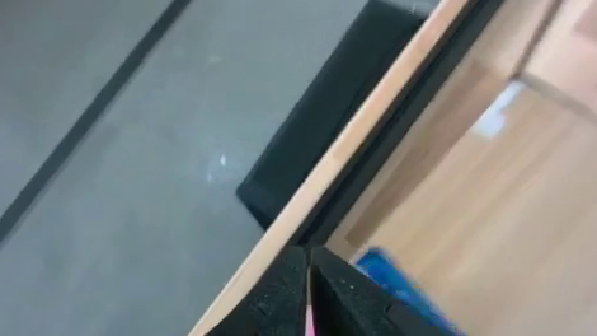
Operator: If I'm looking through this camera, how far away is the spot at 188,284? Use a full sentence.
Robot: The estimated depth of the spot at 188,284 from the camera is 114cm.
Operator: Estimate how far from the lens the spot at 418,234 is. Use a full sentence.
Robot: The range from the camera to the spot at 418,234 is 25cm.
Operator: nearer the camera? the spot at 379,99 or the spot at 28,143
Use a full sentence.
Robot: Between the spot at 379,99 and the spot at 28,143, the lens is nearest to the spot at 379,99.
